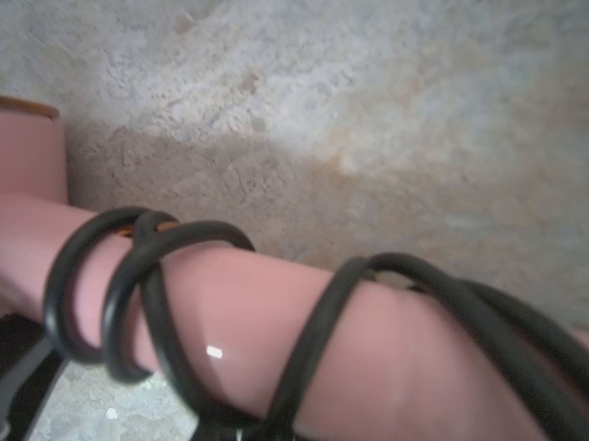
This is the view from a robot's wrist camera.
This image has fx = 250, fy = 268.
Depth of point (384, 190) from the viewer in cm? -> 8.3
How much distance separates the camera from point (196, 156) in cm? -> 9.7
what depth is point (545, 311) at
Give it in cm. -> 7.7
